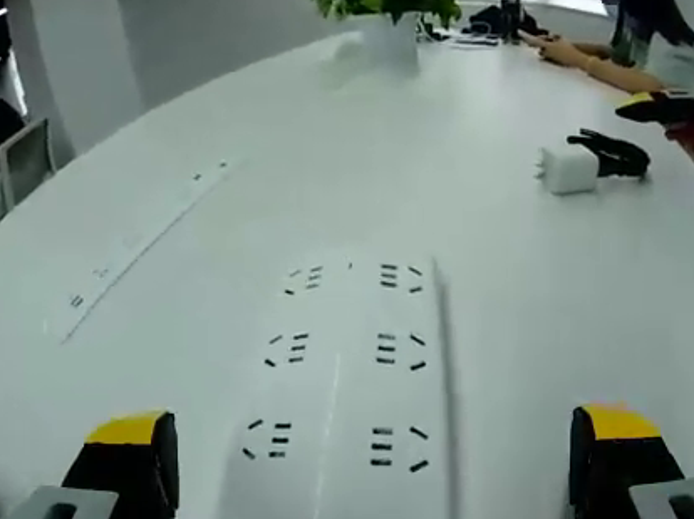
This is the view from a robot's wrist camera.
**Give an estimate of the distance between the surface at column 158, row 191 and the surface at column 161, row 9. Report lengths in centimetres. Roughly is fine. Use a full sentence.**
The distance of the surface at column 158, row 191 from the surface at column 161, row 9 is about 316 cm.

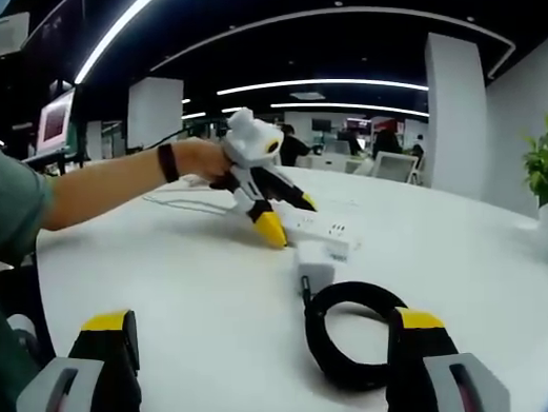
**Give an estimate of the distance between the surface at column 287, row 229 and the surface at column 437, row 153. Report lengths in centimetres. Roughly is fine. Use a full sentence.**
The distance of the surface at column 287, row 229 from the surface at column 437, row 153 is about 292 cm.

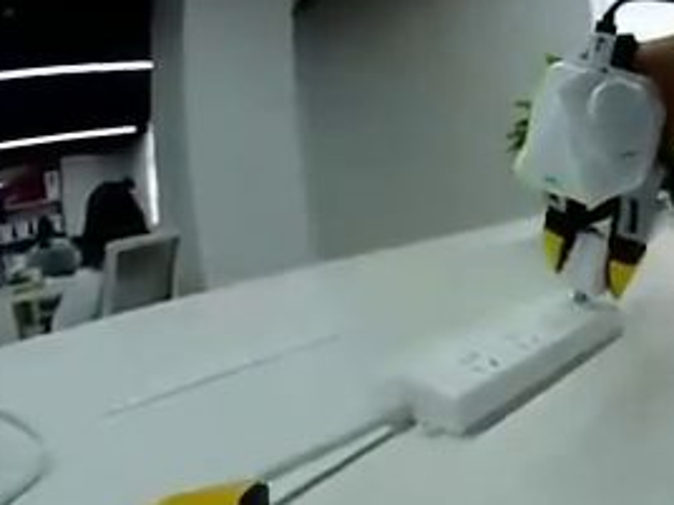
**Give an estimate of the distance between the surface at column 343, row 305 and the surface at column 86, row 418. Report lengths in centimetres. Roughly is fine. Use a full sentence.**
The distance of the surface at column 343, row 305 from the surface at column 86, row 418 is about 38 cm.

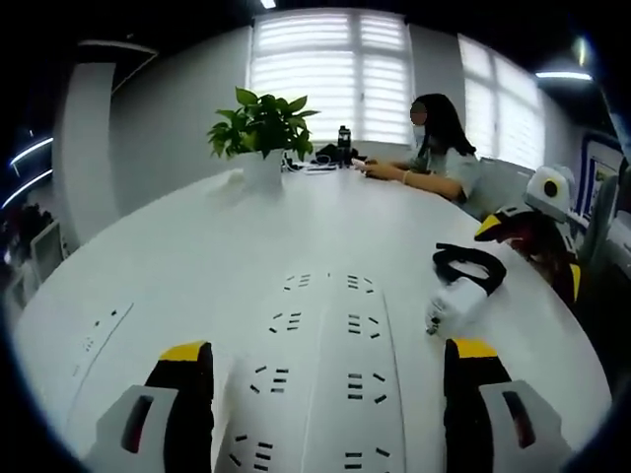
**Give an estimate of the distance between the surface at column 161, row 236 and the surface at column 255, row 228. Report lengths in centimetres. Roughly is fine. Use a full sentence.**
The distance of the surface at column 161, row 236 from the surface at column 255, row 228 is about 22 cm.

